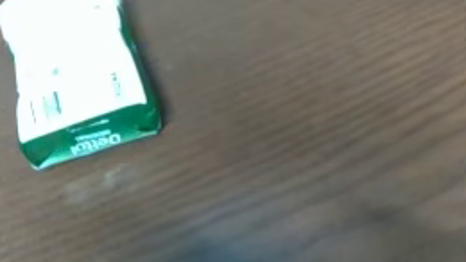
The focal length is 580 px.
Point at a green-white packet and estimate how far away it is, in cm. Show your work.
Location: (85, 106)
Endpoints: (17, 86), (135, 49)
Size in the image = sqrt((135 - 17)^2 + (86 - 49)^2) = 124 px
Real size: about 5.2 cm
Distance from the camera = focal length * real size / size in the image = 580 * 5.2 / 124 = 24.3 cm
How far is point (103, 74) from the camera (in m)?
0.242
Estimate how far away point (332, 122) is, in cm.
24.6
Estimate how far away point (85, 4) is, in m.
0.268
